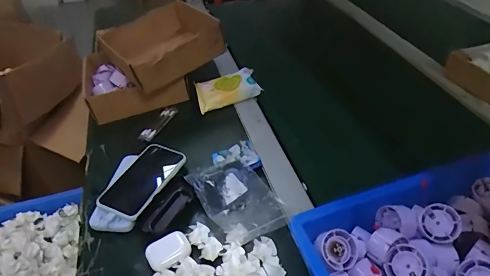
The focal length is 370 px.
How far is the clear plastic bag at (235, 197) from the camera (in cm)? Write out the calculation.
Endpoints: (216, 164), (259, 235)
Physical size ≈ 12.9 cm
Size in pixels = √((259 - 216)² + (235 - 164)²) = 83 px
Depth = focal length · physical size / size in pixels = 370 · 12.9 / 83 = 57.5 cm
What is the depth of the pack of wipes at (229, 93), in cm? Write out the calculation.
Endpoints: (200, 110), (262, 89)
Physical size ≈ 14.4 cm
Size in pixels = √((262 - 200)² + (110 - 89)²) = 65 px
Depth = focal length · physical size / size in pixels = 370 · 14.4 / 65 = 82.0 cm
